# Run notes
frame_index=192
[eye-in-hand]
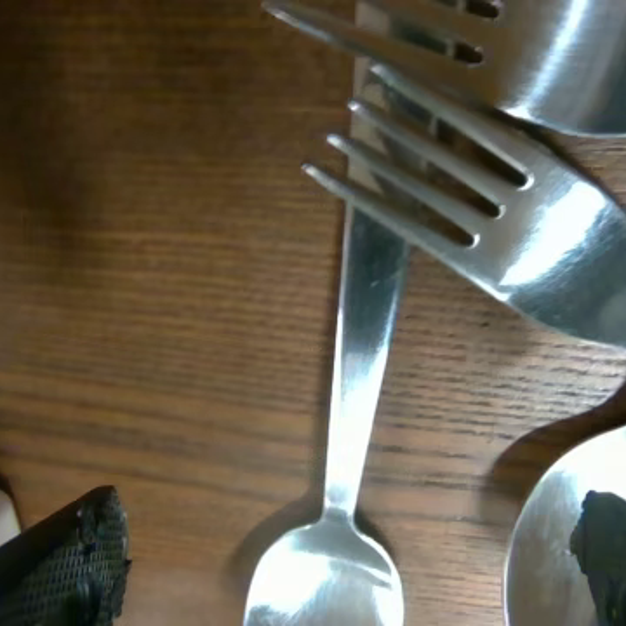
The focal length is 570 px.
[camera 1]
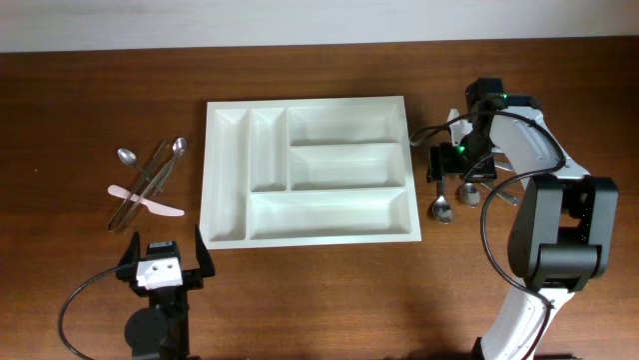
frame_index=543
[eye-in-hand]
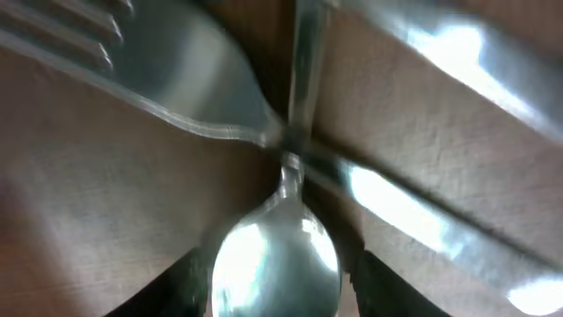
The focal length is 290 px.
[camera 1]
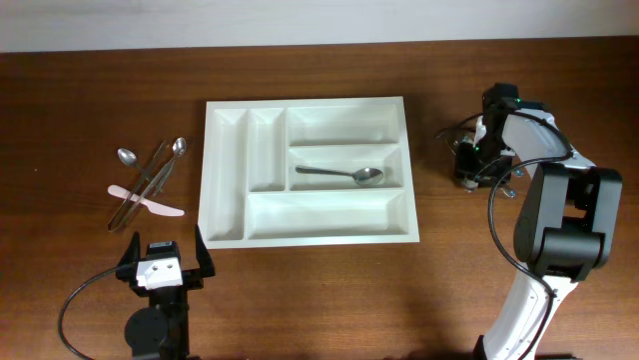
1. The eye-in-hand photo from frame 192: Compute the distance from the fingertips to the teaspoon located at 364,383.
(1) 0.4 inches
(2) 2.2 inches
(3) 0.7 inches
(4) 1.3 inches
(4)
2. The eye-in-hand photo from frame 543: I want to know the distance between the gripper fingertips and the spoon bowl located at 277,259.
0.4 inches
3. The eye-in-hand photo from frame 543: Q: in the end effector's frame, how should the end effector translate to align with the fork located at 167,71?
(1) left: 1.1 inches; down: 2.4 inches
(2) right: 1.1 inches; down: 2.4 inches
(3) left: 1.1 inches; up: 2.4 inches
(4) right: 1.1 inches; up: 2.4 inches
(3)
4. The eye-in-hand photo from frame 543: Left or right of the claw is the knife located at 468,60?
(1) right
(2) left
(1)
